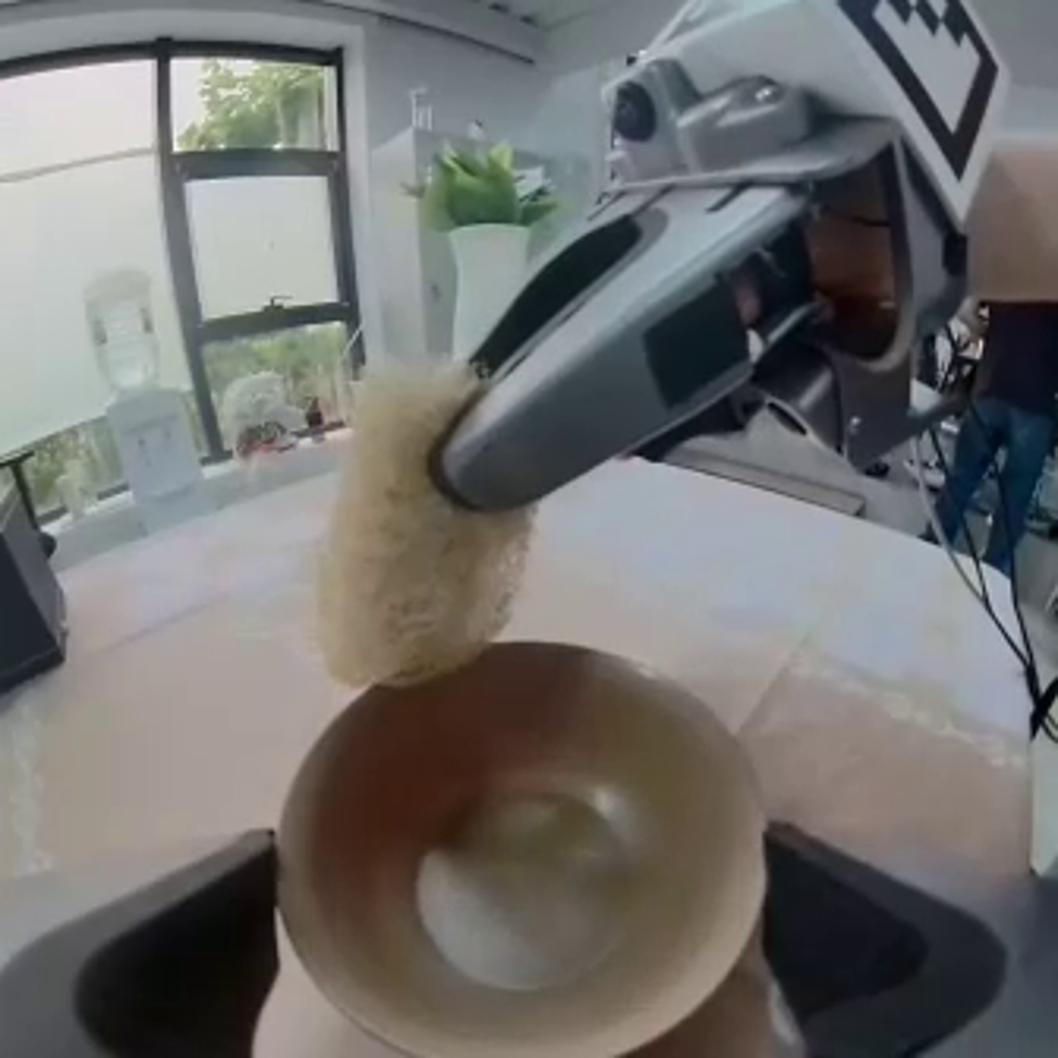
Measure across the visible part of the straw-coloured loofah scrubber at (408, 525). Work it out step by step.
True size: about 5.1 cm
Edge pixels: (332, 509), (526, 551)
Size in the image = sqrt((526 - 332)^2 + (551 - 509)^2) = 198 px
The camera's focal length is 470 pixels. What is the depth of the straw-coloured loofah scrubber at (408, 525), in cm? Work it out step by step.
Distance from the camera = focal length * true size / size in the image = 470 * 5.1 / 198 = 12.1 cm
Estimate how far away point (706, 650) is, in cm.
22.1
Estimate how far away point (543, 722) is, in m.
0.146
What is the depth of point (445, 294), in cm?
195.4
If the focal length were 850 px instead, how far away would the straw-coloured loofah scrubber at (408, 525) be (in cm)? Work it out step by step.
Distance from the camera = focal length * true size / size in the image = 850 * 5.1 / 198 = 21.9 cm
